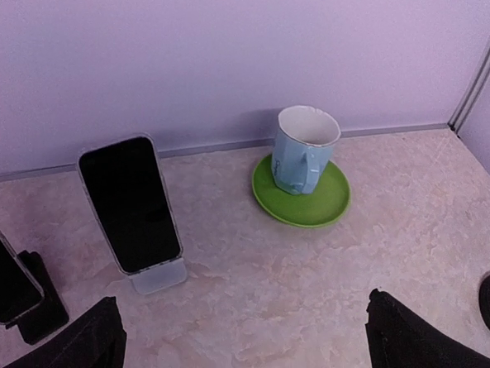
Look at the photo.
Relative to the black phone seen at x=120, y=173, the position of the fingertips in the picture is lower.
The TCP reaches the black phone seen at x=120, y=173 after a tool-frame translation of 109 mm to the left, 24 mm down and 159 mm forward.
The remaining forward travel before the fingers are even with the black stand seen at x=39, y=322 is 87 mm.
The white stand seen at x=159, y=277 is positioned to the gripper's left.
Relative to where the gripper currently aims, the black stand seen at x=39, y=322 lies 240 mm to the left and 187 mm down.
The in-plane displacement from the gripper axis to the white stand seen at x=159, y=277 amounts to 97 mm to the left and 167 mm down.
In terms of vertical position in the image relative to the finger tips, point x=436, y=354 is further down.
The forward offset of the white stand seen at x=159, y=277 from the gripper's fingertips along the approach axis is 170 mm.
